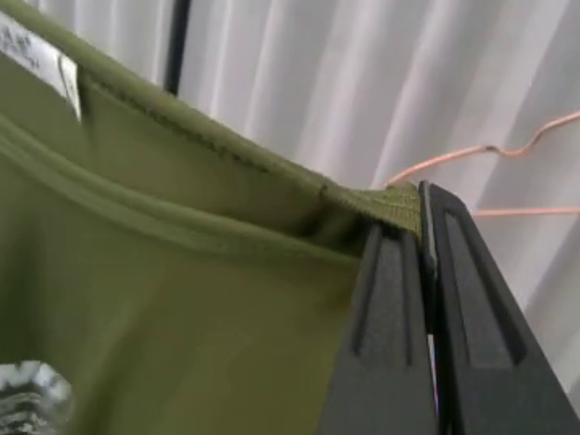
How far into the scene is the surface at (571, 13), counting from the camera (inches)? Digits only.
34.7
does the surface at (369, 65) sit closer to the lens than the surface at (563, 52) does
No
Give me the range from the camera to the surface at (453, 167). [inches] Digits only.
45.7
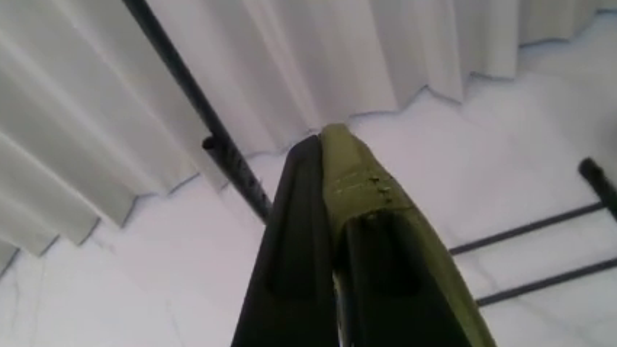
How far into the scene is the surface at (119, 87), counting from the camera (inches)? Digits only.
49.9
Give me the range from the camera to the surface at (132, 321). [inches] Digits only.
54.9
